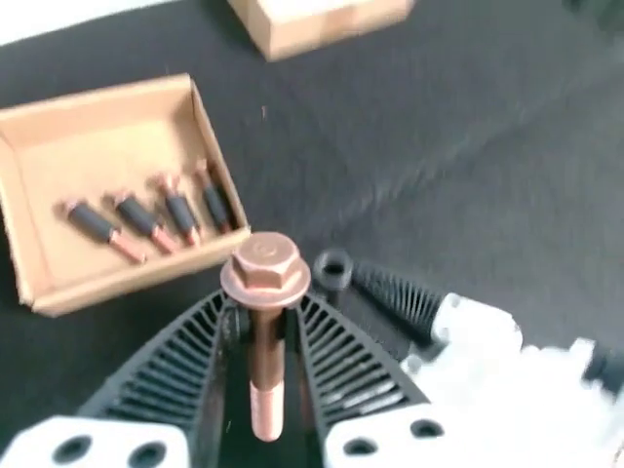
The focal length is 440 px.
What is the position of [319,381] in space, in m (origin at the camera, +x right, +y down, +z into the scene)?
(0.004, 0.031, 0.090)

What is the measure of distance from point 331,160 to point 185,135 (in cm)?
13.0

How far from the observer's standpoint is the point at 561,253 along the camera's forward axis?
0.410 metres

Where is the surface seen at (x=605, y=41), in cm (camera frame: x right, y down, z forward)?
(36.2, -22.0, 52.3)

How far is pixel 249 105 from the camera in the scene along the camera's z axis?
0.413 metres

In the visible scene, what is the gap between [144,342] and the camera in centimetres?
33.1

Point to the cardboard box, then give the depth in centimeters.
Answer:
(108,128), 37.0 centimeters

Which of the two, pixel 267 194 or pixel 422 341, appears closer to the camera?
pixel 422 341

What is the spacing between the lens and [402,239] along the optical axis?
1.281 ft

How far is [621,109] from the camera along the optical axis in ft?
1.598

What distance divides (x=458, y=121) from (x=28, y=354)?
423 millimetres

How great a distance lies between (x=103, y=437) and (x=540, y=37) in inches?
23.18

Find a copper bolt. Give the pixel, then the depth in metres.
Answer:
[261,336], 0.124 metres

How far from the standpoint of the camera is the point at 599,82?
1.628 ft

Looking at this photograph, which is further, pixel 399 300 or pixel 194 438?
pixel 399 300

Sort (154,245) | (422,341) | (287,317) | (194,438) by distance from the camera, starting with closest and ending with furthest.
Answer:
1. (194,438)
2. (287,317)
3. (422,341)
4. (154,245)

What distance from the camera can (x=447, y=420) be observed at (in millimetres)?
75

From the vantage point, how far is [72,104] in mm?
345

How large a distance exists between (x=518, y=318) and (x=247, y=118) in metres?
0.296
